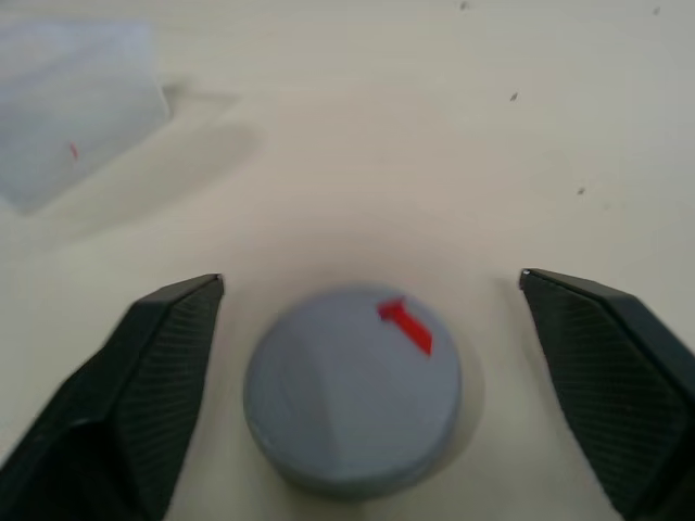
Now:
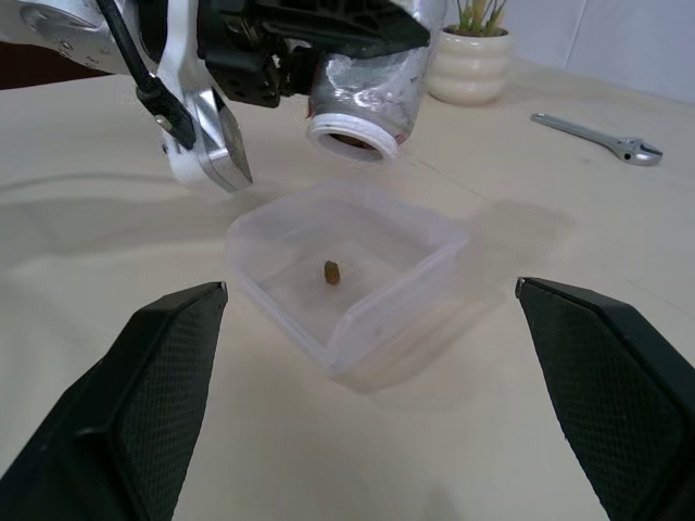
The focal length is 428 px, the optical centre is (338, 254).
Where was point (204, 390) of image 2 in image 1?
on the gripper
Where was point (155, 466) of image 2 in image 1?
on the gripper
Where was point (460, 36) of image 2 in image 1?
out of view
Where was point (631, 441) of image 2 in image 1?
on the gripper
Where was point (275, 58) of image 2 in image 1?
out of view
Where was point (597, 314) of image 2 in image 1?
on the gripper
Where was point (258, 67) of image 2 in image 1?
out of view
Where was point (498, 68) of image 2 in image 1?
out of view
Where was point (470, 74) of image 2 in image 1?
out of view
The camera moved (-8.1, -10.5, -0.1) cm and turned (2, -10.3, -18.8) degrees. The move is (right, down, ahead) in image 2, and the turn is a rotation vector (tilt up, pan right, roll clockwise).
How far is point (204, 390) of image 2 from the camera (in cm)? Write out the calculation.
Same point in image 1: it moves with the camera, so can't triangulate
Estimated depth ≈ 8.8 cm
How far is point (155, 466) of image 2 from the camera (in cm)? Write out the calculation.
Same point in image 1: it moves with the camera, so can't triangulate
Estimated depth ≈ 6.5 cm
